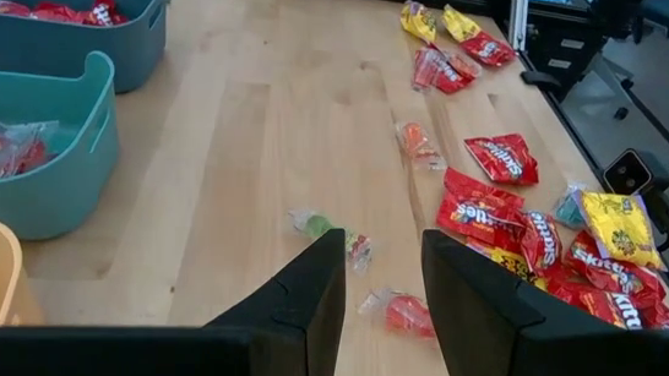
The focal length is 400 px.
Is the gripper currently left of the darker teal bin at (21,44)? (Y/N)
N.

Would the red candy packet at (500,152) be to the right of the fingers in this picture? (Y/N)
Y.

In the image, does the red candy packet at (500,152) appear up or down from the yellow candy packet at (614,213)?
Up.

